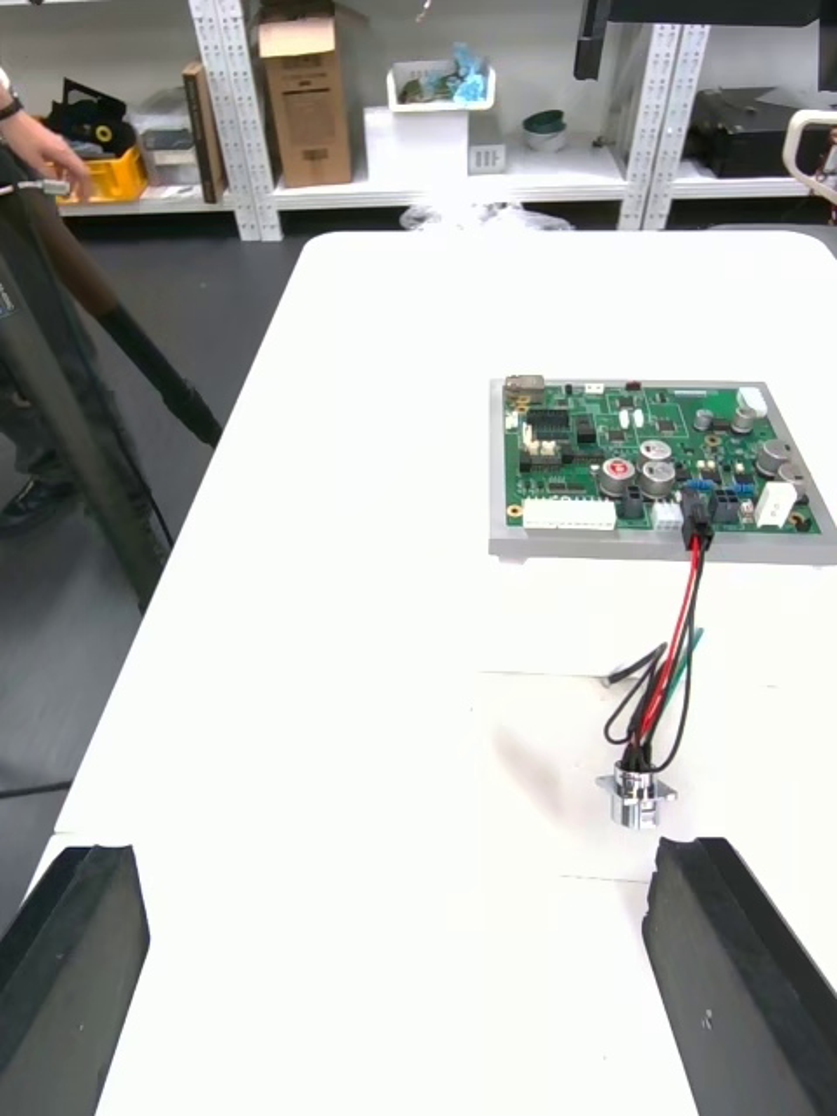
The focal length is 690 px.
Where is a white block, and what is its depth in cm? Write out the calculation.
Location: (775, 506)
Edges: (767, 525), (784, 482)
Apparent size = sqrt((784 - 767)^2 + (525 - 482)^2) = 46 px
Real size ≈ 2.7 cm
Depth = focal length * real size / apparent size = 690 * 2.7 / 46 = 40.5 cm
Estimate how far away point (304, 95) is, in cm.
228.0
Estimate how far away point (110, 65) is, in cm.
242.8
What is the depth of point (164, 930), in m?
0.40
